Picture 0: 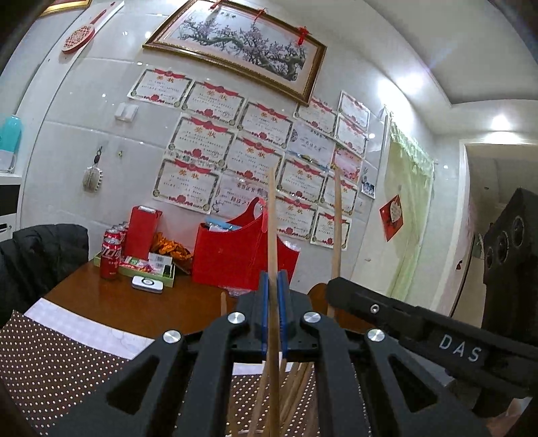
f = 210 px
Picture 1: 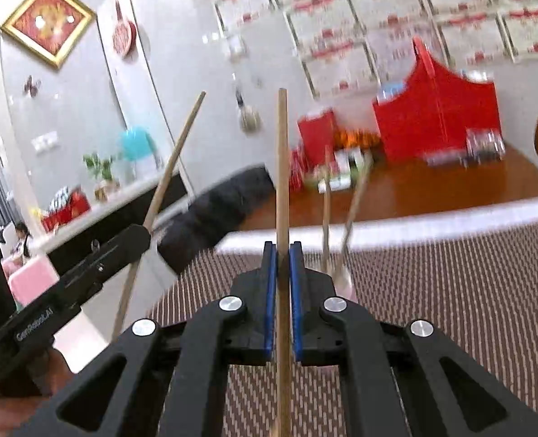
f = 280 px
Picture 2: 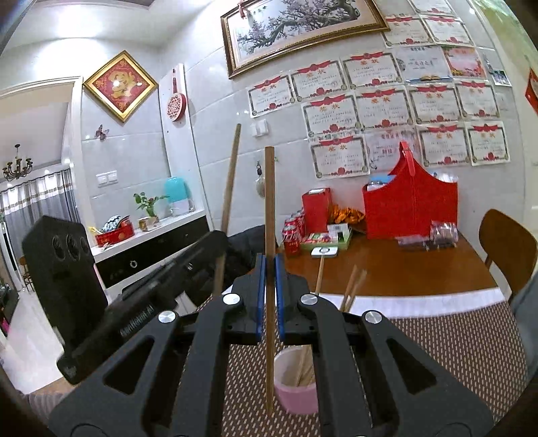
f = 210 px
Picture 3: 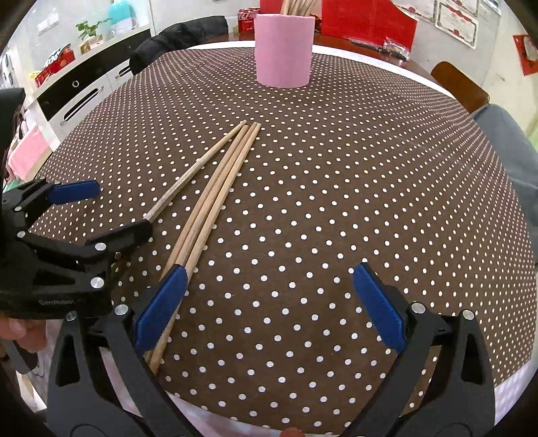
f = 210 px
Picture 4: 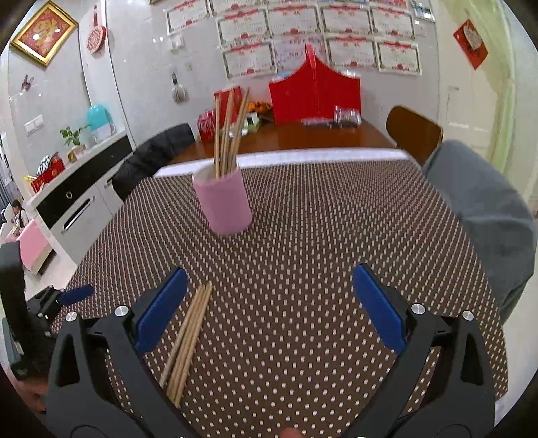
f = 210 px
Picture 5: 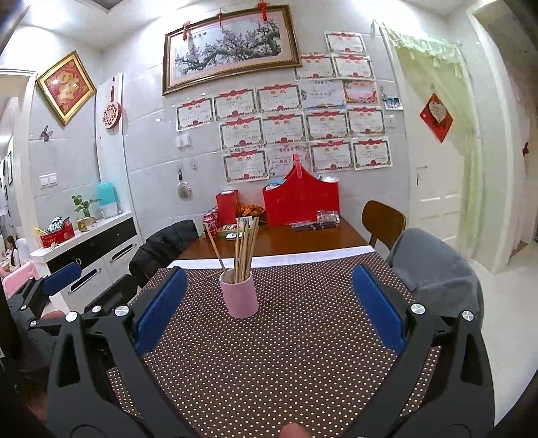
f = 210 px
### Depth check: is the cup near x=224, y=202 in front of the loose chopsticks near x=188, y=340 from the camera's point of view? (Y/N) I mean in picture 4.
N.

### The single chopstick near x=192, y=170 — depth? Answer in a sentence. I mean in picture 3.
Judging by eye, the single chopstick near x=192, y=170 is 16.5 centimeters from the camera.

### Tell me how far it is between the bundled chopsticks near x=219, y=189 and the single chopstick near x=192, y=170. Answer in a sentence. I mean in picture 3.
A string stretched from the bundled chopsticks near x=219, y=189 to the single chopstick near x=192, y=170 would measure 3.3 centimeters.

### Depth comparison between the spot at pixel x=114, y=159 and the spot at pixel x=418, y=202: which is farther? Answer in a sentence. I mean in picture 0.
When the spot at pixel x=114, y=159 and the spot at pixel x=418, y=202 are compared by camera distance, the farther is the spot at pixel x=418, y=202.

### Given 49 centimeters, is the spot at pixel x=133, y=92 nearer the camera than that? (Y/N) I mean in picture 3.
Y.

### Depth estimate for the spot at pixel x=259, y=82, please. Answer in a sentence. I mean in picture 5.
The scene depth at the spot at pixel x=259, y=82 is 114.6 centimeters.

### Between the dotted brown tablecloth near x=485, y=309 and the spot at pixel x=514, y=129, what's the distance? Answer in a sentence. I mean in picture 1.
The distance from the dotted brown tablecloth near x=485, y=309 to the spot at pixel x=514, y=129 is 89.0 centimeters.

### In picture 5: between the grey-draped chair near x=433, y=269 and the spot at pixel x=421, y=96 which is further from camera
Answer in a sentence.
Looking at the grey-draped chair near x=433, y=269 and the spot at pixel x=421, y=96, the one further back is the spot at pixel x=421, y=96.

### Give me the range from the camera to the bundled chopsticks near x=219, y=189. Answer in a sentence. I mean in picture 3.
The bundled chopsticks near x=219, y=189 have a depth from the camera of 15.4 centimeters.

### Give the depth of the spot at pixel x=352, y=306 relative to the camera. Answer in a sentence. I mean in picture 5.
The scene depth at the spot at pixel x=352, y=306 is 44.6 centimeters.

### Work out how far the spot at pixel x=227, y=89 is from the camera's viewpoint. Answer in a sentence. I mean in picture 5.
The distance from the camera to the spot at pixel x=227, y=89 is 116.7 centimeters.

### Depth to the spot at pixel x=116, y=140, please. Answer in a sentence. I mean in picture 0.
The distance from the camera to the spot at pixel x=116, y=140 comes out to 66.8 centimeters.

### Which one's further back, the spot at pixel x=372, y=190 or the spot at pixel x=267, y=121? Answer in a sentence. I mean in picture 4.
Comparing how far the spot at pixel x=372, y=190 and the spot at pixel x=267, y=121 are from the camera, the farther is the spot at pixel x=267, y=121.

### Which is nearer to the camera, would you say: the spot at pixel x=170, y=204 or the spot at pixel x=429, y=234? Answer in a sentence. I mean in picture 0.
Comparing the spot at pixel x=170, y=204 and the spot at pixel x=429, y=234, the smaller distance from the camera belongs to the spot at pixel x=170, y=204.

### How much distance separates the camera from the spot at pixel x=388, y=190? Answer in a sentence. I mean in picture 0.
The z-distance from the camera to the spot at pixel x=388, y=190 is 148.7 centimeters.

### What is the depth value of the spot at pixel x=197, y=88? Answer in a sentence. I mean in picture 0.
Looking through the camera, the spot at pixel x=197, y=88 is about 77.4 centimeters away.

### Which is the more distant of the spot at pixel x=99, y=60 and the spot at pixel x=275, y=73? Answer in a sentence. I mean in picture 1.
Looking at the spot at pixel x=99, y=60 and the spot at pixel x=275, y=73, the one further back is the spot at pixel x=99, y=60.

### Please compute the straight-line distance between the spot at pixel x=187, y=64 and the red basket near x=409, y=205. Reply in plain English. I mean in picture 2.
Straight-line distance, the spot at pixel x=187, y=64 to the red basket near x=409, y=205: 170.5 centimeters.

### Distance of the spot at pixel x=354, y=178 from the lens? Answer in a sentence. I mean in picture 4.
Seen from the camera, the spot at pixel x=354, y=178 lies at a depth of 44.4 centimeters.

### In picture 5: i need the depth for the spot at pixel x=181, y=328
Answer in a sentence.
The z-distance from the camera to the spot at pixel x=181, y=328 is 43.1 centimeters.

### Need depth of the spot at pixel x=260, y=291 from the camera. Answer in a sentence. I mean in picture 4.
The camera sees the spot at pixel x=260, y=291 at a depth of 26.4 centimeters.

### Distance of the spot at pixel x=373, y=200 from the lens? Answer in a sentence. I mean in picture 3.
Along the camera's viewing axis, the spot at pixel x=373, y=200 is 15.0 centimeters out.

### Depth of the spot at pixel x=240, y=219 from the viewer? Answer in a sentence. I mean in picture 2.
The z-distance from the camera to the spot at pixel x=240, y=219 is 135.4 centimeters.

